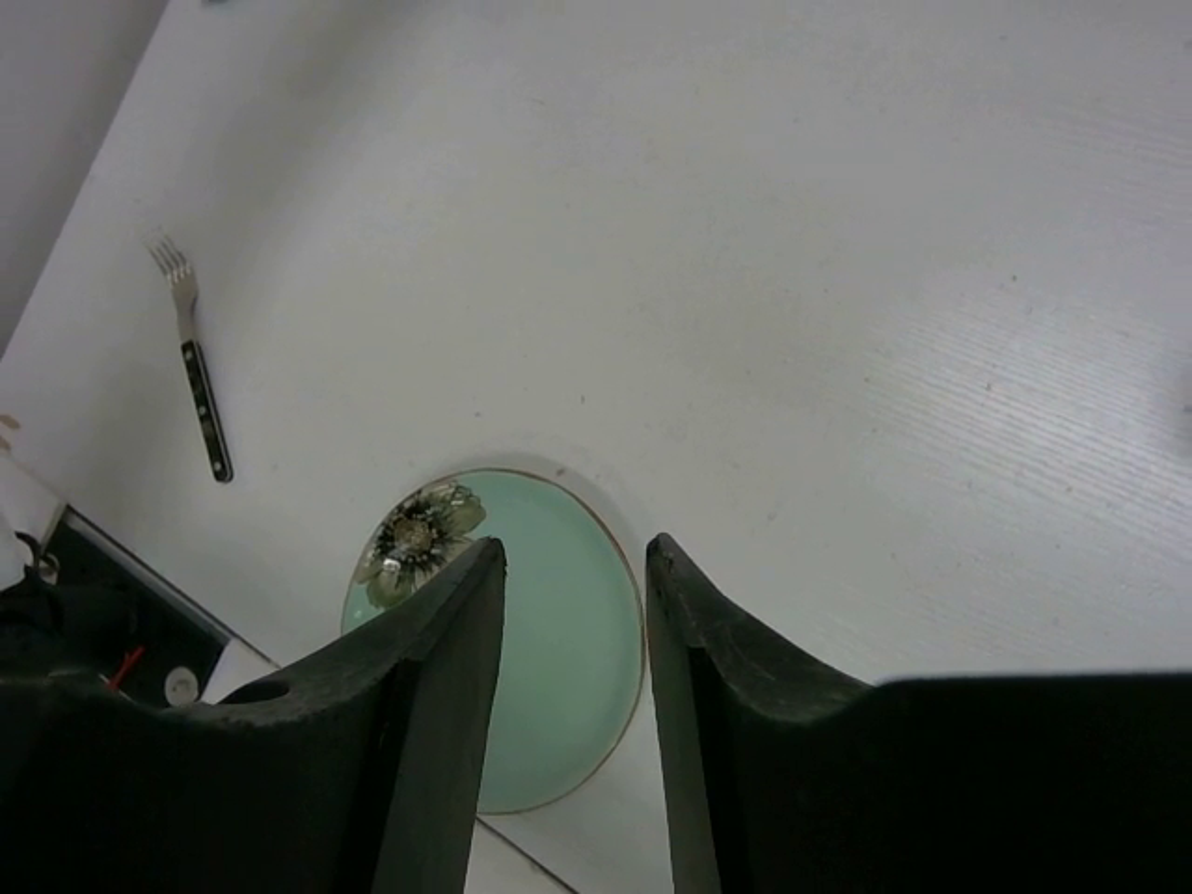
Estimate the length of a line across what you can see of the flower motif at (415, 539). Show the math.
Physical size ≈ 9.3 cm
Opposite edges: (363, 584), (472, 493)
Size in pixels = √((472 − 363)² + (584 − 493)²) = 142 px
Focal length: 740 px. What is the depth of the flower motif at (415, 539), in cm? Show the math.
Distance = focal length × physical size ÷ size in pixels = 740 × 9.3 ÷ 142 = 48.5 cm
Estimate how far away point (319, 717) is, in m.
0.06
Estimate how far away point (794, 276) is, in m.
0.42
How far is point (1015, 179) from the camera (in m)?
0.39
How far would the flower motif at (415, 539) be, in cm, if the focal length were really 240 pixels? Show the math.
Distance = focal length × physical size ÷ size in pixels = 240 × 9.3 ÷ 142 = 15.7 cm
